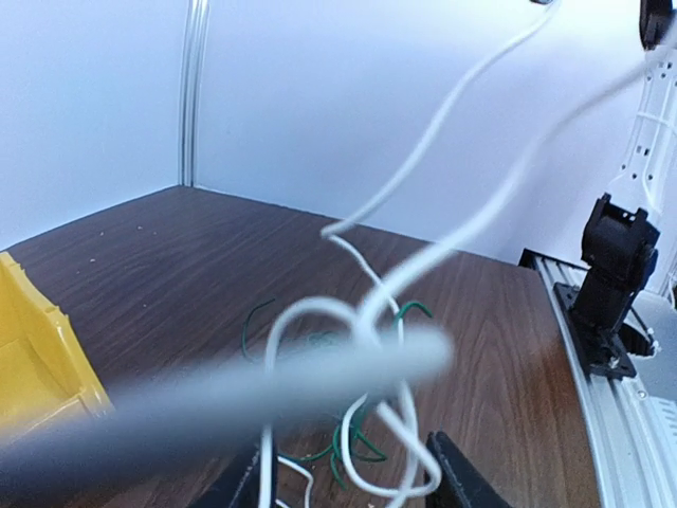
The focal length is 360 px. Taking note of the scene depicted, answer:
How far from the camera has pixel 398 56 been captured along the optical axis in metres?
0.516

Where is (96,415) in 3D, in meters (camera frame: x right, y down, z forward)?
(-0.137, 0.082, 0.149)

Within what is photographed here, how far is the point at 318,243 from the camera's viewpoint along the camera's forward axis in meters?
0.488

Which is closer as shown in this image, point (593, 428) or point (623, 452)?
point (623, 452)

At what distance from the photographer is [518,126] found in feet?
1.637

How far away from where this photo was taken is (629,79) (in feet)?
1.316

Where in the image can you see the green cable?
(354, 445)

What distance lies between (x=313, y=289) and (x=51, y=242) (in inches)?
15.08

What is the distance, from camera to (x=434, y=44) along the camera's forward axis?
49.1 cm

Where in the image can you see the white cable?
[365,318]

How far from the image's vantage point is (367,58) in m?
0.532

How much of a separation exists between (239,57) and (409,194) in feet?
1.400

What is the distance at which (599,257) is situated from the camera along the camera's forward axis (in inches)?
12.51

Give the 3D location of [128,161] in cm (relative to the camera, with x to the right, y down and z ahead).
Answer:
(-41.3, -19.4, 56.7)

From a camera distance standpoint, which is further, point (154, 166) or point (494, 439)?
point (154, 166)

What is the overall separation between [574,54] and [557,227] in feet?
0.964

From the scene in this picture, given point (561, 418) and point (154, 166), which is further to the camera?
point (154, 166)

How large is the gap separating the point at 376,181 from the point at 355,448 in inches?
19.08

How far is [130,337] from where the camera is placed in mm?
260
